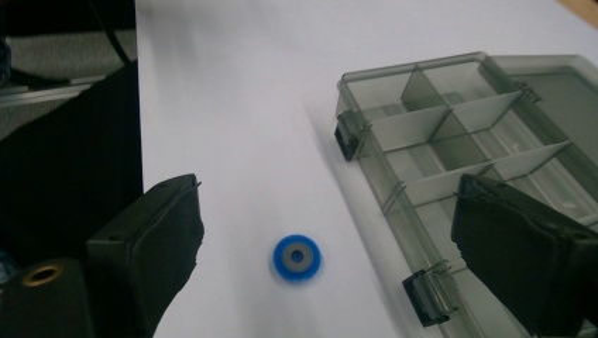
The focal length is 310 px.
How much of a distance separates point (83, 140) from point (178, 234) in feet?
1.05

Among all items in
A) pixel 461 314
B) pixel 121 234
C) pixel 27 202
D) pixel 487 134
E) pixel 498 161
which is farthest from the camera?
pixel 27 202

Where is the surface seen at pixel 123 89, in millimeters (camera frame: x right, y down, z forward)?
(-213, -99, 372)

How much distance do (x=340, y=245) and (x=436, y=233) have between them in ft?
0.22

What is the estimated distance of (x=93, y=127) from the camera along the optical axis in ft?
1.10

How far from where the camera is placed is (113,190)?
289 mm

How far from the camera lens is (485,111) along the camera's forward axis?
23.4 centimetres

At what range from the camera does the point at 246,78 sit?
0.910 feet

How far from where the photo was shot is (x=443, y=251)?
0.652 ft

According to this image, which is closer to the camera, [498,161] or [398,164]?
[498,161]

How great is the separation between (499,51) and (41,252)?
1.563ft

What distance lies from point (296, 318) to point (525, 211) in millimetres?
139

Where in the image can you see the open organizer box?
(487, 141)

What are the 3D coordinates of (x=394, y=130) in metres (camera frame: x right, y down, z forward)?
(0.068, -0.028, 0.216)

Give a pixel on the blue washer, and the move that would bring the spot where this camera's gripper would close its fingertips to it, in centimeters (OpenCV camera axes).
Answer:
[298,258], offset (-0.9, 4.6, 7.3)

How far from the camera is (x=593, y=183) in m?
0.19

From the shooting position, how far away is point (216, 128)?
0.801 feet

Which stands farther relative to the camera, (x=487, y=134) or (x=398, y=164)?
(x=487, y=134)

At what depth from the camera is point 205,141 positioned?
0.24 metres
